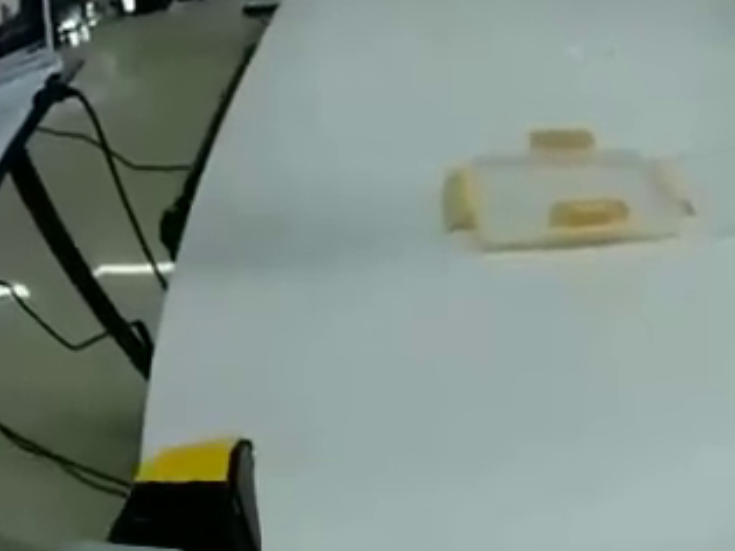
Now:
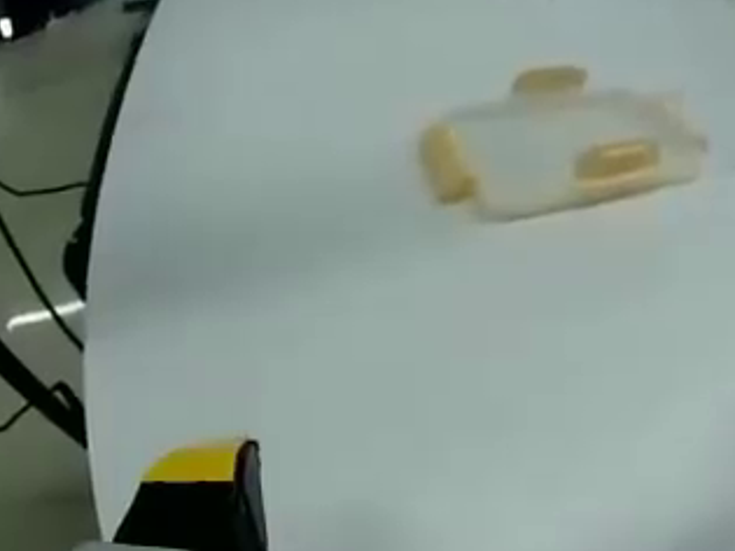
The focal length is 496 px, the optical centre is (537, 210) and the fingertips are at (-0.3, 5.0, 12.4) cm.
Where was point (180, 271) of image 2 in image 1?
[245, 257]
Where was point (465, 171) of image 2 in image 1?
[468, 207]
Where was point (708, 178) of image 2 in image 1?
[688, 237]
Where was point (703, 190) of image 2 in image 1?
[681, 247]
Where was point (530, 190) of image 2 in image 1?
[517, 229]
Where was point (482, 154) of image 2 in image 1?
[487, 195]
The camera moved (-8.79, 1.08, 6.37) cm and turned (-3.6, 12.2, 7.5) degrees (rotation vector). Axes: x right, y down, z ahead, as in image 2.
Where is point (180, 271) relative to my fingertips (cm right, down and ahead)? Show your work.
Same point in image 1: (245, 257)
Lens distortion: too large to triangulate
Depth by eye ≈ 21.6 cm
Right of the camera ≈ -19.3 cm
Down from the camera ≈ 3.3 cm
Offset = (right, down, depth) - fingertips = (-19.3, 3.3, 21.6) - (-0.3, 5.0, 12.4) = (-19.0, -1.7, 9.2) cm
Between the fingers? no
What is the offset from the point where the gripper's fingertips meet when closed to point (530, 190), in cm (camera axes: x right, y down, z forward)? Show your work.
Same point in image 1: (517, 229)
Lens distortion: small
Corrected for the turn = (517, 229) rotated by (3.6, -12.2, -7.5) degrees = (410, 208)
Parallax in x = 410 - 530 = -120 px
Pixels from centre = 410 - 537 = -127 px
Depth = (focal length × move right - pixels from centre × move ahead) / parallax = (496 × (-8.79) - (-127) × 6.37) / (-120) = (-4359.84 - (-808.99)) / (-120) = -3550.85 / (-120) = 29.6 cm
Right of the camera = (x - centre x) × depth / focal length = (530 - 537) × 29.6 / 496 = -0.4 cm
Down from the camera = (y - centre y) × depth / focal length = (190 - 210) × 29.6 / 496 = -1.2 cm
Offset = (right, down, depth) - fingertips = (-0.4, -1.2, 29.6) - (-0.3, 5.0, 12.4) = (-0.1, -6.2, 17.2) cm
Between the fingers? no
